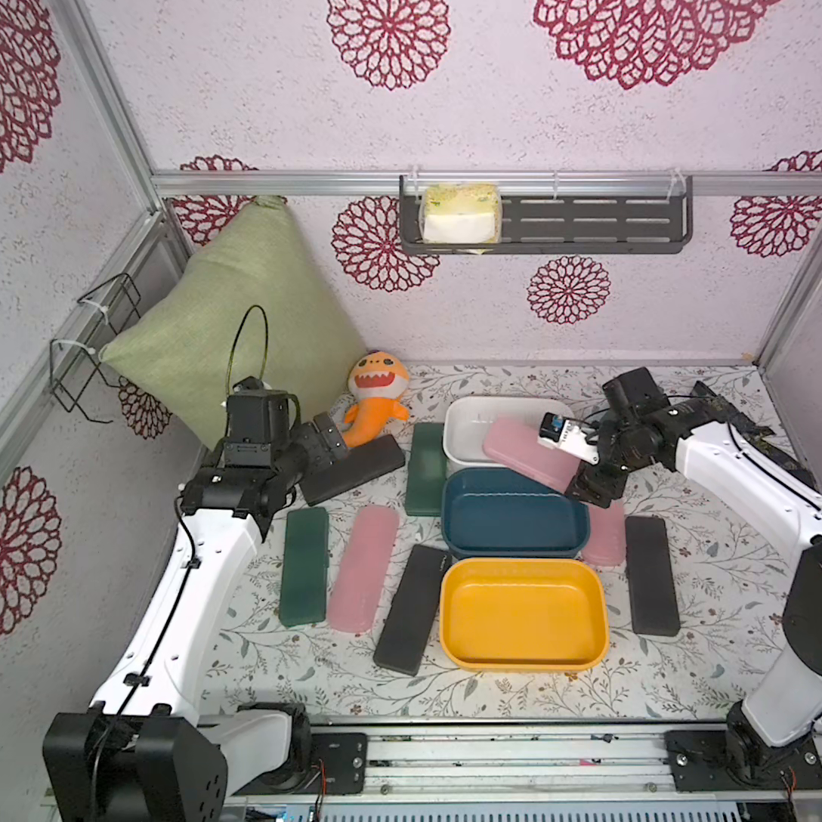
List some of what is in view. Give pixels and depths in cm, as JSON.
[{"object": "yellow storage box", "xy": [551, 612], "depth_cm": 87.8}, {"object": "green pencil case by white box", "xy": [427, 468], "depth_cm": 105.5}]
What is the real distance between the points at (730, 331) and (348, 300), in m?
0.829
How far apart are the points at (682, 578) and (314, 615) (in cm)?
59.5
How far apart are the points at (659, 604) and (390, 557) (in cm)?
44.0
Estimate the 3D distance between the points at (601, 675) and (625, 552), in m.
0.203
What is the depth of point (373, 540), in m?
0.964
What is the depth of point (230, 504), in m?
0.526
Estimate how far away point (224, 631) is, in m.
0.870
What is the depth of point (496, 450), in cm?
87.2
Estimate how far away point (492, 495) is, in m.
1.020
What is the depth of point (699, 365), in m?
1.245
